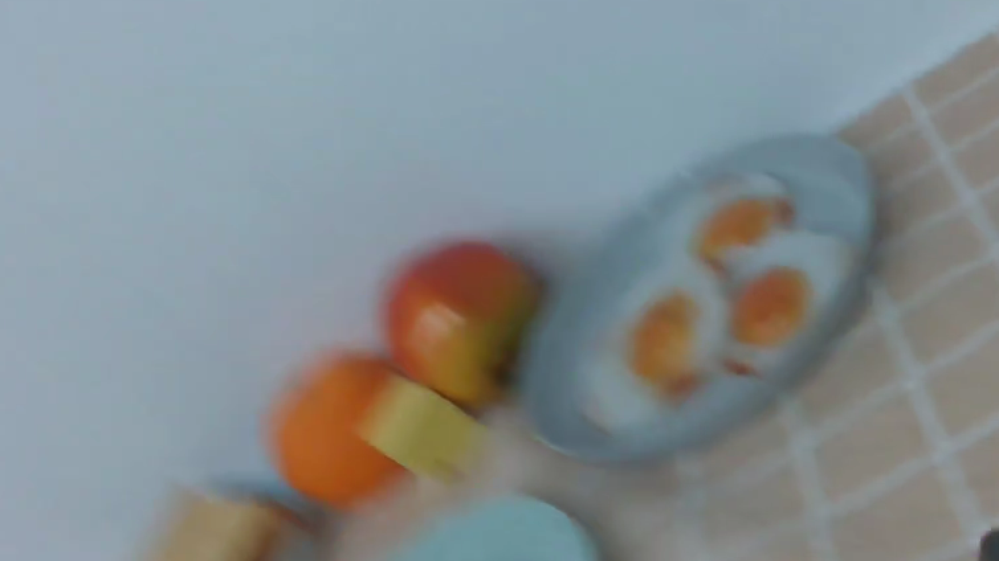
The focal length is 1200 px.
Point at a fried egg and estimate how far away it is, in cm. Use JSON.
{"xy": [790, 277], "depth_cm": 49.3}
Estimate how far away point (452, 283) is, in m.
0.566
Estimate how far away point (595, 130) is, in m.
0.579
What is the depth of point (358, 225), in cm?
60.1
